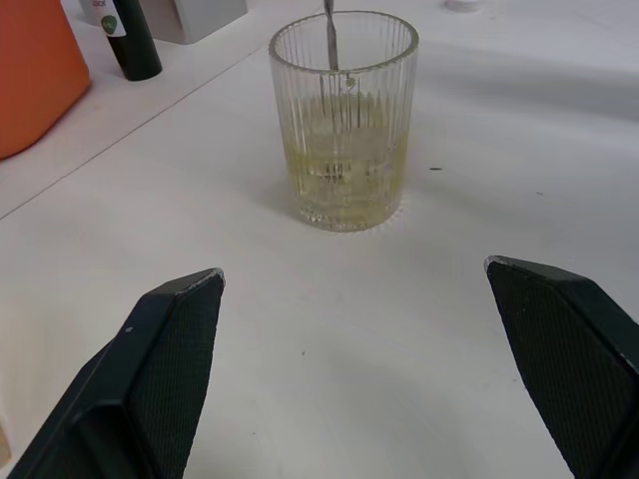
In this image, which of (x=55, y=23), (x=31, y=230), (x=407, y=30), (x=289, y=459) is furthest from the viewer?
(x=55, y=23)

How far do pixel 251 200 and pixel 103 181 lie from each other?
117 millimetres

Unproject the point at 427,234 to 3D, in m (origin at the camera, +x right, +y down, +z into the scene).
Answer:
(0.062, -0.002, 0.223)

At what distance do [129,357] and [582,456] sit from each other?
78 millimetres

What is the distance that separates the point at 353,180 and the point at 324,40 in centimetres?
7.1

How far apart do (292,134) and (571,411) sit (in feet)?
0.534

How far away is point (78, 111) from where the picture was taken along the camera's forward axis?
350mm

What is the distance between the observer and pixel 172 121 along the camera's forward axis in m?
0.329

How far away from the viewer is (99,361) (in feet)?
0.203

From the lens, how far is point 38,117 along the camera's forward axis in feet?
1.023

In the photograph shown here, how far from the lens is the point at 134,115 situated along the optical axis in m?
0.339

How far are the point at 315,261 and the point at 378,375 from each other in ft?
0.236

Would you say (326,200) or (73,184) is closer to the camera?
(326,200)

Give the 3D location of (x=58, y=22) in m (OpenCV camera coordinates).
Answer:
(-0.213, -0.175, 0.318)

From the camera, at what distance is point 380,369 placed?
17.1 cm

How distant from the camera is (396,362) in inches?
6.79

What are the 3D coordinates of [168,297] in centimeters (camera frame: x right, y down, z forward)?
(-2.9, 1.2, 7.5)

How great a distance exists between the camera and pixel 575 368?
6.8 cm

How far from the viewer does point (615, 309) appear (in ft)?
0.222

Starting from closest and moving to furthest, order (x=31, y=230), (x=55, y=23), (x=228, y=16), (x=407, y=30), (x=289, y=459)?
(x=289, y=459)
(x=407, y=30)
(x=31, y=230)
(x=55, y=23)
(x=228, y=16)

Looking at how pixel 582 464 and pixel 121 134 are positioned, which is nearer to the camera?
pixel 582 464

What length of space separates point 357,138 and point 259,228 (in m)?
0.084
